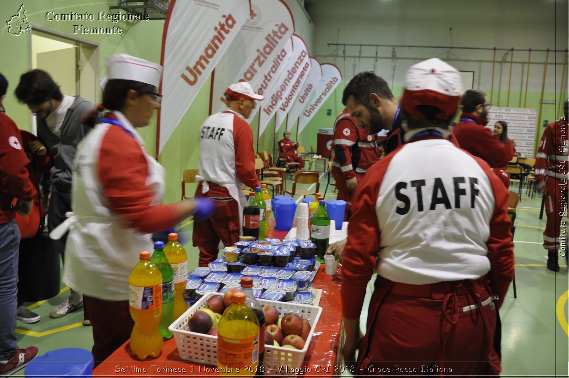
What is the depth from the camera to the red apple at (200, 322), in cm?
125.3
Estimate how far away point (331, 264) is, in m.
2.06
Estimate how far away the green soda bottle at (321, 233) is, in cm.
224.8
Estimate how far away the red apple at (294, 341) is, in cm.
123.8
